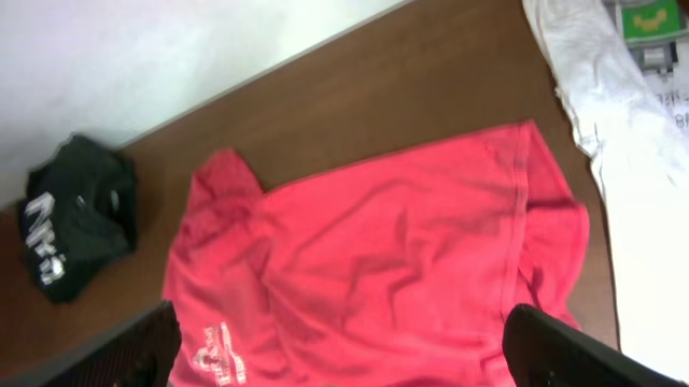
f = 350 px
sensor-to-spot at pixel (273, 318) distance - 54.3 cm
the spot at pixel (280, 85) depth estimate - 68.4 cm
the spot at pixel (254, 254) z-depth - 59.6 cm
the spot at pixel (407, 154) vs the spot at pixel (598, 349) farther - The spot at pixel (407, 154)
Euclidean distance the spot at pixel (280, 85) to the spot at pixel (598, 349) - 68.4 cm
